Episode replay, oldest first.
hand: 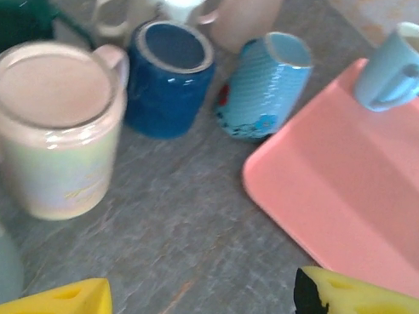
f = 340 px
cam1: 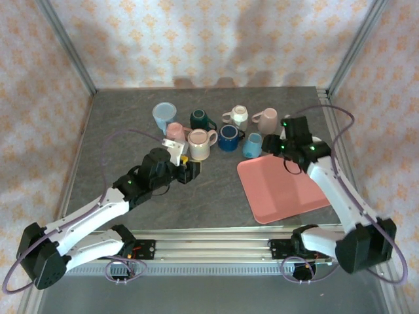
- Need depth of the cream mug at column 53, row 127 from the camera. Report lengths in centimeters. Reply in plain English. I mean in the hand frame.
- The depth of the cream mug at column 53, row 127 is 18.3 centimetres.
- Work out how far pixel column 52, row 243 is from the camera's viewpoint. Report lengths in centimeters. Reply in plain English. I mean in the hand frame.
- Pixel column 52, row 243 appears at a camera distance of 25.9 centimetres.
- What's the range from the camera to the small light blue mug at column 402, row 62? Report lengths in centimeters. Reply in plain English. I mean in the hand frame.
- Relative to the camera, the small light blue mug at column 402, row 62 sits at a depth of 42.7 centimetres.
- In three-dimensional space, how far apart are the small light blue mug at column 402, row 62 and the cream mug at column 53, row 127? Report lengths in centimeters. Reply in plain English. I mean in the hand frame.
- The small light blue mug at column 402, row 62 and the cream mug at column 53, row 127 sit about 42.1 centimetres from each other.
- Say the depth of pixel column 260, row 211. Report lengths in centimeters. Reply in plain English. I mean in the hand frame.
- The camera sees pixel column 260, row 211 at a depth of 34.3 centimetres.
